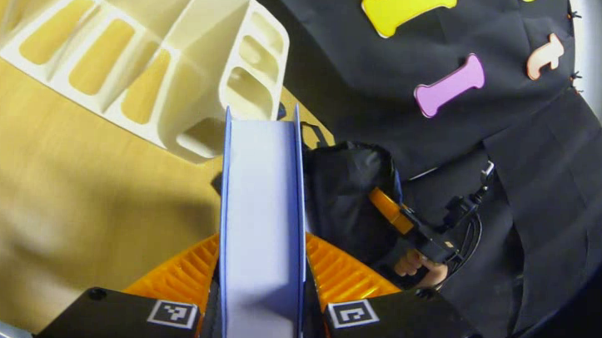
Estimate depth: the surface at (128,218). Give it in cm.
26.9cm
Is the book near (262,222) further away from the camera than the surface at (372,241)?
no
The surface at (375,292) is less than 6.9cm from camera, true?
no
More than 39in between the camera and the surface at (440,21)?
no
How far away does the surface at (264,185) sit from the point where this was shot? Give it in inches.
4.9in
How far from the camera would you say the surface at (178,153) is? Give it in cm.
34.8cm
